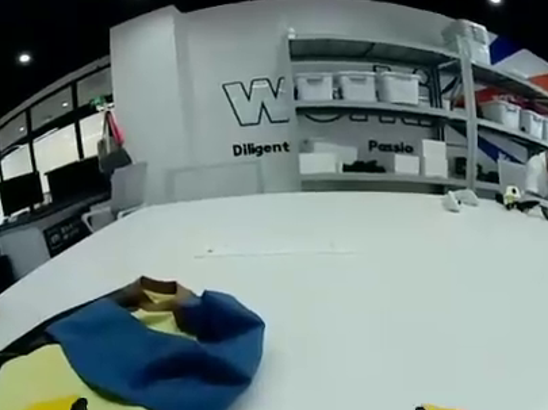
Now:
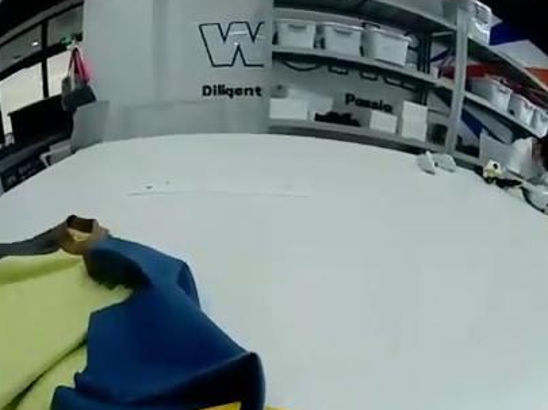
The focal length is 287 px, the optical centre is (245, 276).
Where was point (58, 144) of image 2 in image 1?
[99, 205]
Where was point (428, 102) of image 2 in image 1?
[445, 136]
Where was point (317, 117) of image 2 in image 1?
[344, 167]
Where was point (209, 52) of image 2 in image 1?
[235, 111]
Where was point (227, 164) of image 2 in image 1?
[274, 226]
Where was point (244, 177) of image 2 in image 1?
[292, 238]
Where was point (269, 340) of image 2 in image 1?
[338, 370]
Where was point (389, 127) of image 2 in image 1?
[412, 169]
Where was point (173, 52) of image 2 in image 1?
[201, 113]
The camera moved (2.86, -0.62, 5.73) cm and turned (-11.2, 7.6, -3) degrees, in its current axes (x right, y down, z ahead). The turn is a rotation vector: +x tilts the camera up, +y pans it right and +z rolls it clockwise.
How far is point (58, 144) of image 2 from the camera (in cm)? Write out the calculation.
Match in image 1: (99, 205)
Lens distortion: too large to triangulate
Estimated depth ~ 185.5 cm
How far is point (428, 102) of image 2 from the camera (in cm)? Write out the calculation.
Match in image 1: (445, 136)
Lens distortion: too large to triangulate
Estimated depth ~ 199.0 cm
